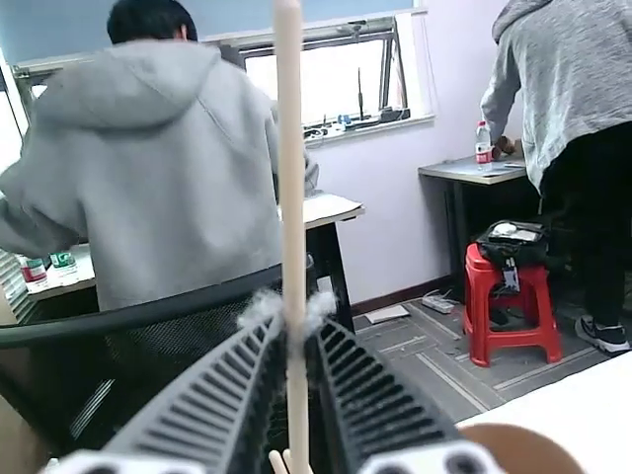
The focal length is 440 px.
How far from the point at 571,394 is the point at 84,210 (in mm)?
691

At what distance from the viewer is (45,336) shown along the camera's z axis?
21.92 inches

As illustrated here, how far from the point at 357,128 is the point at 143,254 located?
1.626 m

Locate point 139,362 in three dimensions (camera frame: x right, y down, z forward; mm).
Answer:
(-255, 180, 644)

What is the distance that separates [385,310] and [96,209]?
1805mm

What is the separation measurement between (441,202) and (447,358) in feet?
2.810

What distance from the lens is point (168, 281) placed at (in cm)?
69.8

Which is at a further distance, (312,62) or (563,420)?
(312,62)

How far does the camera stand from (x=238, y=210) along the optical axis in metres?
0.726

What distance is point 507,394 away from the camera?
1511 millimetres

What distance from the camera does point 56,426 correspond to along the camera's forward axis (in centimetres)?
68.1

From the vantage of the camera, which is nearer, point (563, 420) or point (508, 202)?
point (563, 420)

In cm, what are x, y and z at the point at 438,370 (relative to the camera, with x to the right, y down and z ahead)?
(46.9, 51.2, 171.9)

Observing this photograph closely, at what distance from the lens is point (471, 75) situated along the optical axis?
222.3 centimetres

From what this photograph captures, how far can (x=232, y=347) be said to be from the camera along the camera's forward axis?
10.9cm

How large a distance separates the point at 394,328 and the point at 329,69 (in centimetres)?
126.0

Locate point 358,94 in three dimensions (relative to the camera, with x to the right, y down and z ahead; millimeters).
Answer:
(206, -700, 2180)

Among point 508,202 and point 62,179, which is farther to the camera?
point 508,202

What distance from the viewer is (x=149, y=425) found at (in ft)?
0.279

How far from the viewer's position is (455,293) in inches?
90.70

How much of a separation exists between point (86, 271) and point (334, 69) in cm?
141.3

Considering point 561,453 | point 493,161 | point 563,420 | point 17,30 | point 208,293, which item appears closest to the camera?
point 561,453

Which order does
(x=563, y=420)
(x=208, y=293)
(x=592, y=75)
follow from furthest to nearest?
(x=592, y=75), (x=208, y=293), (x=563, y=420)
